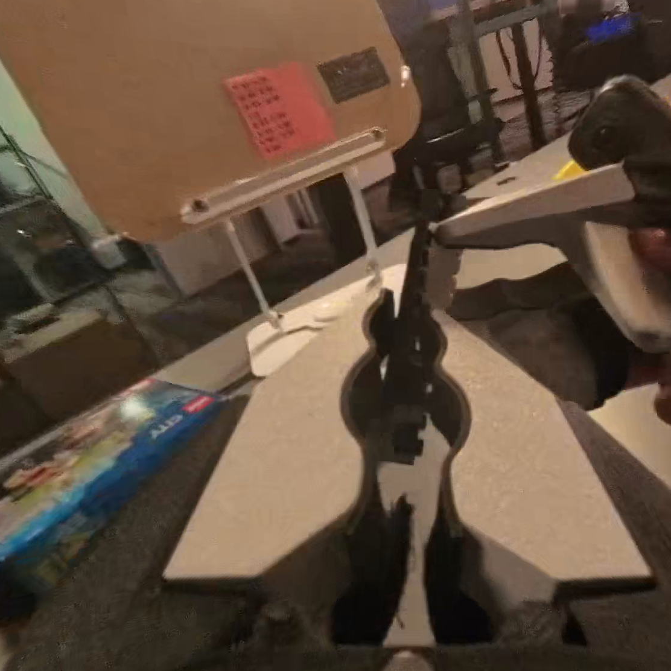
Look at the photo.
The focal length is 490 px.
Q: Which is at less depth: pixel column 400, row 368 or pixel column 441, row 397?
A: pixel column 441, row 397
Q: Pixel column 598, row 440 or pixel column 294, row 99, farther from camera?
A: pixel column 294, row 99
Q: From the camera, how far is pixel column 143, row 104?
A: 46.9 centimetres
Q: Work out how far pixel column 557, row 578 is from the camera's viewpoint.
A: 5.8 centimetres
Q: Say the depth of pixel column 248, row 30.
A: 49.3 centimetres
